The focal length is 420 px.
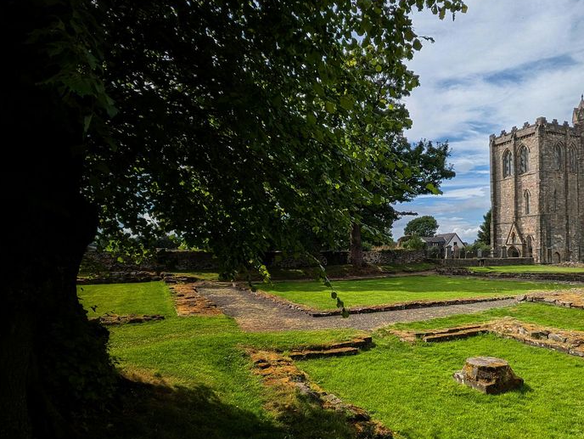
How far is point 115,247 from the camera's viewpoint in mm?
8612

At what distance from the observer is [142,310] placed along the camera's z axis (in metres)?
15.7

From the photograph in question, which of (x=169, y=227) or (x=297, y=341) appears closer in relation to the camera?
(x=169, y=227)

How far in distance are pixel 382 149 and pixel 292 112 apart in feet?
5.69

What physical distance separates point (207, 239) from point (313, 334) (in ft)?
22.1

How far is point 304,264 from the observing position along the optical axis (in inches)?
1387

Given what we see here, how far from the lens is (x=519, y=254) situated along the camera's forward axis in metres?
55.8

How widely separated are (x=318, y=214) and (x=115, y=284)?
22.0 metres

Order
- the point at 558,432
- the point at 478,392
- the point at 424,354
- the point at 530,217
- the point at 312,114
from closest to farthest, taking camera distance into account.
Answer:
1. the point at 312,114
2. the point at 558,432
3. the point at 478,392
4. the point at 424,354
5. the point at 530,217

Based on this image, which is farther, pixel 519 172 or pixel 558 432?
pixel 519 172

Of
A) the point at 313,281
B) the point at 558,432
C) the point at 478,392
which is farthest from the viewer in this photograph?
the point at 313,281

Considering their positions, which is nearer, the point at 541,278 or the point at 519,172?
the point at 541,278

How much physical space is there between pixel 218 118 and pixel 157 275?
80.6 ft

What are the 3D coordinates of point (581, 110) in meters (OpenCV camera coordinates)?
(43.46, -16.39, 57.99)

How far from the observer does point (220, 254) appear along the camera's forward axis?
5965 mm

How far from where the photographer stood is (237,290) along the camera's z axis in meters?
23.4

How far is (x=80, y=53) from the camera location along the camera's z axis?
2.83m

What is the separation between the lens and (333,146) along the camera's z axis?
4.79 m

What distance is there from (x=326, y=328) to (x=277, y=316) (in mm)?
2774

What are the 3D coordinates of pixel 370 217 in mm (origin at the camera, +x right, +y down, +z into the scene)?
(1418, -22, 7413)

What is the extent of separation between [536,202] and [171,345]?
58.8m

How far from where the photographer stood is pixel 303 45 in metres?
3.80

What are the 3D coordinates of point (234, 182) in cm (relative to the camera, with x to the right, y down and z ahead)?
(-63, -41, 510)
